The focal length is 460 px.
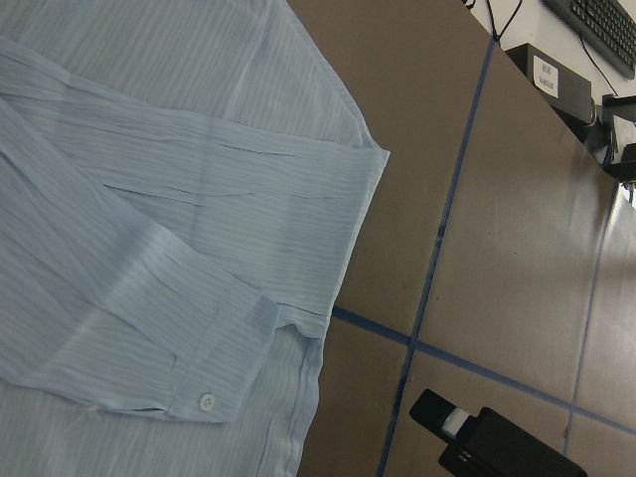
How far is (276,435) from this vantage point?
38.3 cm

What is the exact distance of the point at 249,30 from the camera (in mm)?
371

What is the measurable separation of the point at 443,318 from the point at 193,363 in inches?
11.81

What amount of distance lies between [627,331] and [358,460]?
68.2cm

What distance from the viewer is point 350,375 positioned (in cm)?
43.9

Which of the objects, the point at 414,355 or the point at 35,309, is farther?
the point at 414,355

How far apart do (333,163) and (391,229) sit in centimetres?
10.0

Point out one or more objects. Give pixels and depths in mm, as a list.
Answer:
- cuff (214, 382): 348 mm

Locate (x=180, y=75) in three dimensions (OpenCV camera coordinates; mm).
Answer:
(-101, -122, 339)

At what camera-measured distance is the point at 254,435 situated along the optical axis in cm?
37.3

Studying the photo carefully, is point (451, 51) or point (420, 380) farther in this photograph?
point (451, 51)

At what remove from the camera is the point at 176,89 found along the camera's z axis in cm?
33.6

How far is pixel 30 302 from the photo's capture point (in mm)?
278

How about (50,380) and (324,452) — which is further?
(324,452)

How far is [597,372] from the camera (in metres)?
0.776

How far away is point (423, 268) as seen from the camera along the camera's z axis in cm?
50.5

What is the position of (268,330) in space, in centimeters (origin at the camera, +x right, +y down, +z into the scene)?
(-4.0, 7.2, 37.2)

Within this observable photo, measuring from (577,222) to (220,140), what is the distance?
24.34 inches
